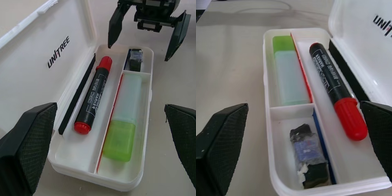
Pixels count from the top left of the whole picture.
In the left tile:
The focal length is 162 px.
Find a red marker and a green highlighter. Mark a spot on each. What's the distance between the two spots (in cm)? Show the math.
Red marker: at (93, 95), depth: about 19.0 cm
Green highlighter: at (123, 123), depth: about 17.3 cm
Difference across the image: about 4.5 cm
Depth difference = 19.0 - 17.3 = 1.7 cm
Distance = sqrt(difference across the image^2 + depth difference^2) = sqrt(4.5^2 + 1.7^2) = 4.8 cm
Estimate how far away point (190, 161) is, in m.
0.073
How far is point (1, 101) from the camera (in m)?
0.113
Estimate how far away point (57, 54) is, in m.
0.174
